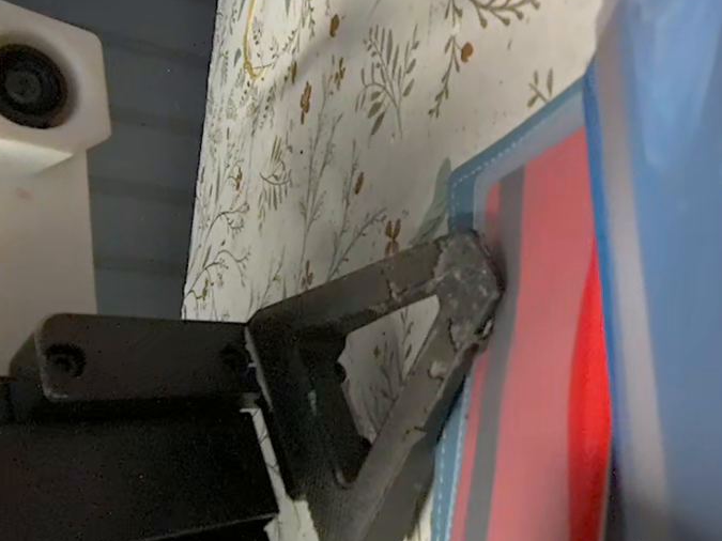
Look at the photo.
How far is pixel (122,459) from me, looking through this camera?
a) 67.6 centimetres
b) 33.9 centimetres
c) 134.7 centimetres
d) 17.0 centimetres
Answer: d
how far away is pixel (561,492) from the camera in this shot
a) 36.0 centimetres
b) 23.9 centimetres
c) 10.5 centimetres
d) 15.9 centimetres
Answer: c
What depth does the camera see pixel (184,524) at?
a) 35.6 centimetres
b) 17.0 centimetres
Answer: b
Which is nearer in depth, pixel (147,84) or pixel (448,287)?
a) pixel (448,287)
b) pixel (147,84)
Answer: a
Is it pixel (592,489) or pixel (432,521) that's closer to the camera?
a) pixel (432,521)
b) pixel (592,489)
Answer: b
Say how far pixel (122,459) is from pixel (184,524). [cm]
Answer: 1.9 centimetres
